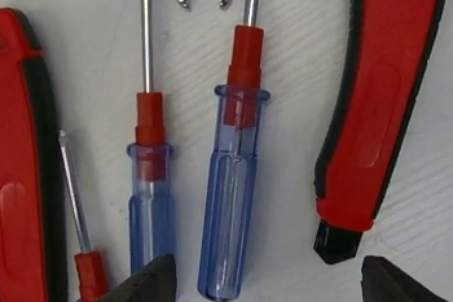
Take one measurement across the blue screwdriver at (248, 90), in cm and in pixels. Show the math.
True span ≈ 2.1 cm
Endpoints: (216, 87), (267, 92)
Apparent span = √((267 − 216)² + (92 − 87)²) = 51 px
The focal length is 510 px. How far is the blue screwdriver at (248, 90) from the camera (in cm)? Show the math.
Distance from the camera = focal length × true span ÷ apparent span = 510 × 2.1 ÷ 51 = 21.0 cm
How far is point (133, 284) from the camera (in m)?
0.121
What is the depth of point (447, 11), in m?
0.218
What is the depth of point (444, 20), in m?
0.219
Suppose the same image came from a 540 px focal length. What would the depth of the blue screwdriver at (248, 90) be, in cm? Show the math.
Distance from the camera = focal length × true span ÷ apparent span = 540 × 2.1 ÷ 51 = 22.2 cm
